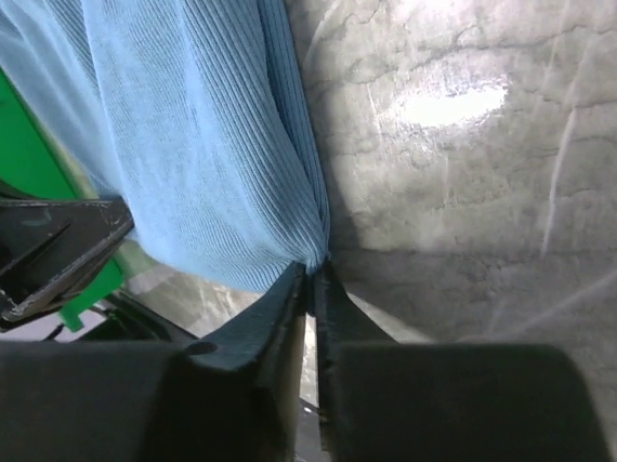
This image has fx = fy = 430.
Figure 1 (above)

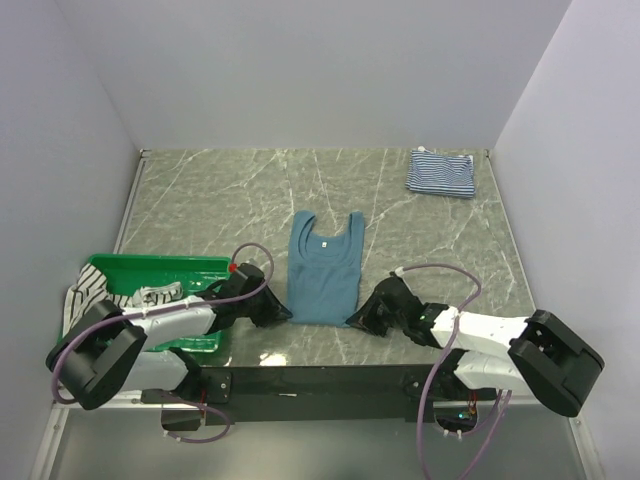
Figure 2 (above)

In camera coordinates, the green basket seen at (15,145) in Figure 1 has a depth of 13.6 inches.
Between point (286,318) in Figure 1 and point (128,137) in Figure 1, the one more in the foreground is point (286,318) in Figure 1.
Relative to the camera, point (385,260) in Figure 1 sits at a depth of 4.9 inches.
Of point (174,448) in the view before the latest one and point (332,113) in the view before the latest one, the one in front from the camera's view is point (174,448) in the view before the latest one.
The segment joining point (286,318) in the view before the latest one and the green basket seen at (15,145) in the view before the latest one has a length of 13.6 inches.
